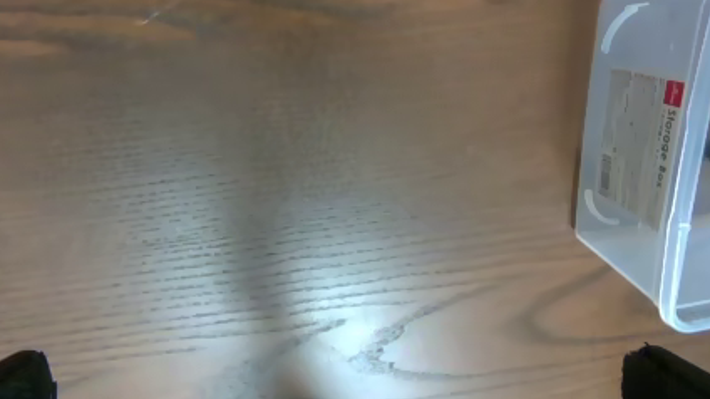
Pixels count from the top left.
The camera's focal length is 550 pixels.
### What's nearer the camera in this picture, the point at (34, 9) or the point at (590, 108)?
The point at (34, 9).

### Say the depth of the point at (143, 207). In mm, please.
~299 millimeters.

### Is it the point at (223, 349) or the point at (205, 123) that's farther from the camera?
The point at (223, 349).

